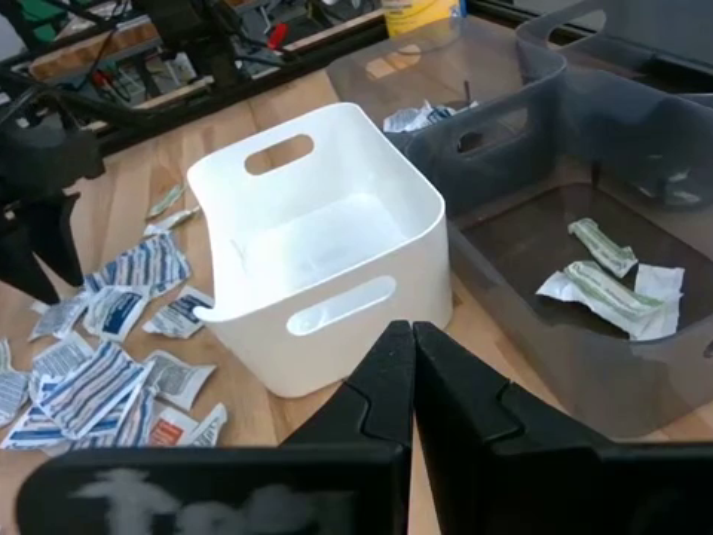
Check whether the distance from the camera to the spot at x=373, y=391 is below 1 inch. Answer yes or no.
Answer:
No
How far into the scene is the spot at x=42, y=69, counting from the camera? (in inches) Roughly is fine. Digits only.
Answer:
61
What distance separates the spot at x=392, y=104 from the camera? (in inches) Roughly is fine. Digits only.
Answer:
20
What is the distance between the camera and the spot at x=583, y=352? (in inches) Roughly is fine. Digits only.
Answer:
7
